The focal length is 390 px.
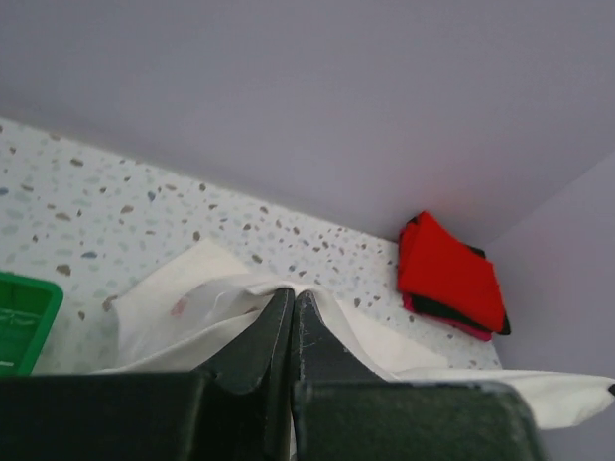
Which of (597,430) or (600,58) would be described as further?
(597,430)

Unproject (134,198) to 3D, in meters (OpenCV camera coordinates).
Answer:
(-0.285, -0.052, 0.642)

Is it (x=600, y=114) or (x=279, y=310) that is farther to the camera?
(x=600, y=114)

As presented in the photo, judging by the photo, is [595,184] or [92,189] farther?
[595,184]

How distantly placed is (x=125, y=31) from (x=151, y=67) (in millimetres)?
60

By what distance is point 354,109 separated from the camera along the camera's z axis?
2.269ft

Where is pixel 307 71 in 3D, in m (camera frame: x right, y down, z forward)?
(0.001, -0.259, 0.631)

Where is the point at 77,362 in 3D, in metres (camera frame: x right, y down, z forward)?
(-0.272, 0.156, 0.459)

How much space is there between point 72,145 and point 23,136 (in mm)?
66

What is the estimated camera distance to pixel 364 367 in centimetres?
7.5

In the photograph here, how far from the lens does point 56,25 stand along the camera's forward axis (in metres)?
0.547

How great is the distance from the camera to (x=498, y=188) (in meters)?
0.886

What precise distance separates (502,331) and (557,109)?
18.63 inches

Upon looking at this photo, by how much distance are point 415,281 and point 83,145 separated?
2.207ft

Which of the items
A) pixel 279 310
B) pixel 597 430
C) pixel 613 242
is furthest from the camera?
pixel 613 242

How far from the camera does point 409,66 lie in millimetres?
638

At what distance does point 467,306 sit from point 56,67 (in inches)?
33.54

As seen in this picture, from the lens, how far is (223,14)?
1.816 feet

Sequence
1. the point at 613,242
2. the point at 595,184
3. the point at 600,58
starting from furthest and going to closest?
1. the point at 595,184
2. the point at 613,242
3. the point at 600,58

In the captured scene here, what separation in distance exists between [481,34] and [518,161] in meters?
0.326

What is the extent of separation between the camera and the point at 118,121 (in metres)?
0.668

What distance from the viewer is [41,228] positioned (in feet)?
1.753

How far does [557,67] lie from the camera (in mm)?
664
